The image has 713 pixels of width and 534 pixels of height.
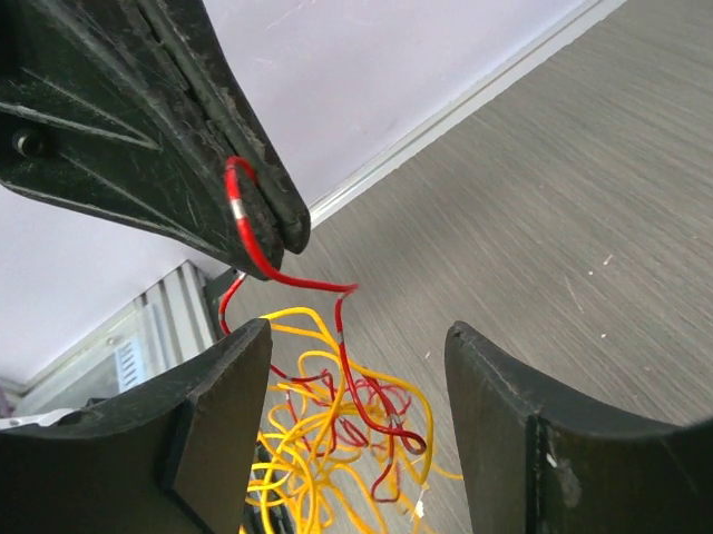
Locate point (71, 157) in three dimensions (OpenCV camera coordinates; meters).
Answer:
(-0.073, -0.028, 0.123)

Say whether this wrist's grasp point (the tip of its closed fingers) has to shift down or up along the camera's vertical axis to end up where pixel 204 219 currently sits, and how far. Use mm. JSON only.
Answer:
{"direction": "up", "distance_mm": 31}

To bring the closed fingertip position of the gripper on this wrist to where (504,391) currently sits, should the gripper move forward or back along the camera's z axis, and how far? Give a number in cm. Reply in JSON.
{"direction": "back", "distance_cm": 6.0}

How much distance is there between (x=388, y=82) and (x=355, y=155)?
9.9 centimetres

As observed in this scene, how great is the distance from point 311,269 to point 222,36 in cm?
25.1

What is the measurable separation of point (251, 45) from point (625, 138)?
37.6 centimetres

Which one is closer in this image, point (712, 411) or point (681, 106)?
point (712, 411)

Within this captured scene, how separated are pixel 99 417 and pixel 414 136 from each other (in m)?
0.566

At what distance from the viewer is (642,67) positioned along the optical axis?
1.558ft

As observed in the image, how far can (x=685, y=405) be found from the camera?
0.310m

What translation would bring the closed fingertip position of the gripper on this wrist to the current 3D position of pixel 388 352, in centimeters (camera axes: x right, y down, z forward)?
(2.9, 5.7, 28.2)

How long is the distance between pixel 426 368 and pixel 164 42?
0.349 metres

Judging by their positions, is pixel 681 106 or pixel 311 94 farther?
pixel 311 94

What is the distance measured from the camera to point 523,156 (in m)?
0.482

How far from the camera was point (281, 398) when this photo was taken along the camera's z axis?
0.455 meters

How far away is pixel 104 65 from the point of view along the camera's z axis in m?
0.091

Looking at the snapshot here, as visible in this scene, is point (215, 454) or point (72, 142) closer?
point (215, 454)

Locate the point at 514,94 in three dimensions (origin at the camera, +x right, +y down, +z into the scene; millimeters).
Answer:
(176, -193, 535)

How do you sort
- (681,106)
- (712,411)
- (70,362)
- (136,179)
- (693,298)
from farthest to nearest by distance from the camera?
1. (70,362)
2. (681,106)
3. (693,298)
4. (712,411)
5. (136,179)

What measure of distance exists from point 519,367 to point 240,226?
0.218ft

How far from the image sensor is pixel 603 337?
0.356 meters

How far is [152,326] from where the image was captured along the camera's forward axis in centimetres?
59.0

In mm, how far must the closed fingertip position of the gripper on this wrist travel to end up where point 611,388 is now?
268

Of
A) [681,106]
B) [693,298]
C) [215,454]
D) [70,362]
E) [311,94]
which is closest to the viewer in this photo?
[215,454]

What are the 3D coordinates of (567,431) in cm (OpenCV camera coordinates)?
(2.8, 2.2, 6.3)

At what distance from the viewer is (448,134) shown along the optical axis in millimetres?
545

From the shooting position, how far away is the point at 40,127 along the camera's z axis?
0.121 meters
